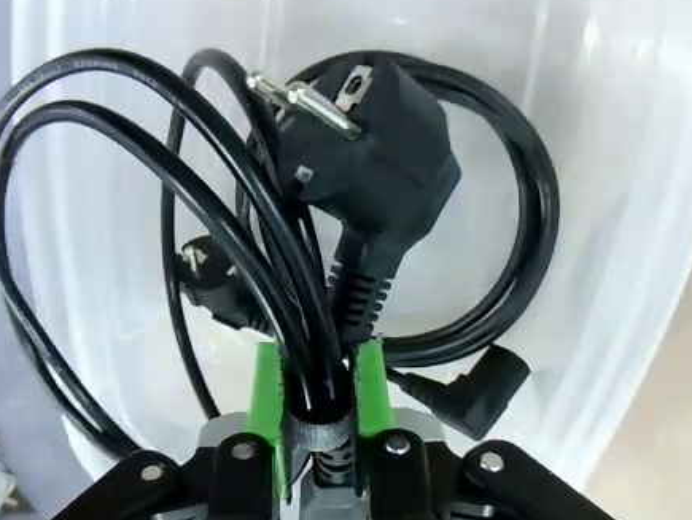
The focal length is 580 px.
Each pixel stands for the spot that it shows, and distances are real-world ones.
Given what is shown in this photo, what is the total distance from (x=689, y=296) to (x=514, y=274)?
98mm

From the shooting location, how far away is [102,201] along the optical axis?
0.730 feet

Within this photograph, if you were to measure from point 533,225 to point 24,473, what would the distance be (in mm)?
2809

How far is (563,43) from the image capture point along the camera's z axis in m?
0.218

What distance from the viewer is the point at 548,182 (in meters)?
0.217

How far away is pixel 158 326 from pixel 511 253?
0.583ft

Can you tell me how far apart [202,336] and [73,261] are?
115 mm

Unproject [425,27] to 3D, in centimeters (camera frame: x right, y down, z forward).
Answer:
(3.4, -9.8, 22.9)

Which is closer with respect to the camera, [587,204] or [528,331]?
[587,204]

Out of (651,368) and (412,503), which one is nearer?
(412,503)

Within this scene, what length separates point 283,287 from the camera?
0.134 meters

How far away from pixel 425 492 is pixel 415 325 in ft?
0.629

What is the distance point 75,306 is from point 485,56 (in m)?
0.202

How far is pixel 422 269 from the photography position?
275mm

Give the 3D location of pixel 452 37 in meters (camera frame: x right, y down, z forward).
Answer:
(0.045, -0.094, 0.228)

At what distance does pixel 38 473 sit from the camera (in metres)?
2.261

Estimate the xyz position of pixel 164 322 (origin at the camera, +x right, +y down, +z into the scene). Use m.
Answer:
(-0.093, 0.032, 0.286)

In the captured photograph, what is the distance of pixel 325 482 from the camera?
0.144 m

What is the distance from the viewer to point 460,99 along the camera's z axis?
21.1 cm

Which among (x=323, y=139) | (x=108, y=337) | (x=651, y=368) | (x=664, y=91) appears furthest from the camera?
(x=651, y=368)

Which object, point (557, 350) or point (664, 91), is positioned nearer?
point (664, 91)

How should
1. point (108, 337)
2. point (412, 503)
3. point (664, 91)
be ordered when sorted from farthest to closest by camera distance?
point (108, 337) > point (664, 91) > point (412, 503)

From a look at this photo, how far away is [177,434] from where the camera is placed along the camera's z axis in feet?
0.929
